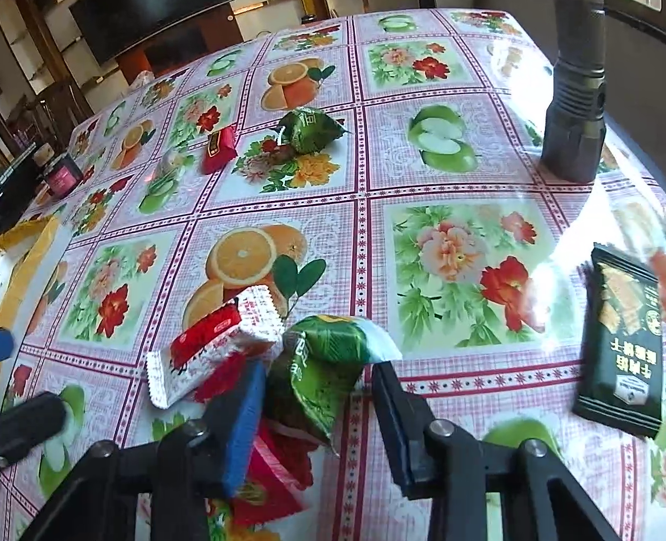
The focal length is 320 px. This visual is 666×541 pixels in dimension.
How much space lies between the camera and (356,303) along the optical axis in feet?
0.51

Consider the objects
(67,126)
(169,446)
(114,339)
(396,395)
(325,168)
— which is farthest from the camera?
(67,126)

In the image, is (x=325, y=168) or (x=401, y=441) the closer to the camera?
(x=401, y=441)

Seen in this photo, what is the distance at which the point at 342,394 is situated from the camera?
0.12m

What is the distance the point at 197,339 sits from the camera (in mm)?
135

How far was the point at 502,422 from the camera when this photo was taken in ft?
0.34

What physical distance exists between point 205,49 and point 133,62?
62.0 cm

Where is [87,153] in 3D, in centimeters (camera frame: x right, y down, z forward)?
(-43.3, -21.6, 43.0)

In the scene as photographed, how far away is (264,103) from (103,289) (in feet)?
0.77

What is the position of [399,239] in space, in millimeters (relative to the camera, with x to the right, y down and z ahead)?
(36, -17, 172)

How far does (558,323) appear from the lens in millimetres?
123

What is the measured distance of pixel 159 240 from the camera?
218 millimetres

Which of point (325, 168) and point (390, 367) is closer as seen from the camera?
point (390, 367)

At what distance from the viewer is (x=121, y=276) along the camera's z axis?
0.673 ft

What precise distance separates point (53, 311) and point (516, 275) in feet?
1.12

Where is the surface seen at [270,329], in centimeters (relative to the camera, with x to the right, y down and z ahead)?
(-2.7, 2.5, 13.8)

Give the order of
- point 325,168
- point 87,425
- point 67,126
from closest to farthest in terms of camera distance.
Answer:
point 87,425, point 325,168, point 67,126

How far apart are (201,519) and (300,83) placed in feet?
1.14

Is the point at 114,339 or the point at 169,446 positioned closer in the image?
the point at 169,446

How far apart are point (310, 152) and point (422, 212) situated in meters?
0.11

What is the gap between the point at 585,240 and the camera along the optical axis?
5.74 inches

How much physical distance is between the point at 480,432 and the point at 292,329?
3.33 inches

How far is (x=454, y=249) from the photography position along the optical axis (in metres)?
0.16
